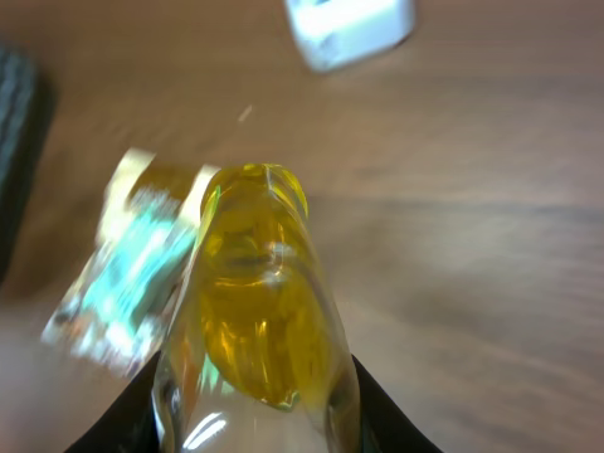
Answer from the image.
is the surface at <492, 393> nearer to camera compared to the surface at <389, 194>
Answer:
yep
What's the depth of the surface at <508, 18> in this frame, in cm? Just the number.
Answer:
35.4
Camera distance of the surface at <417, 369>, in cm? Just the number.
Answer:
33.7
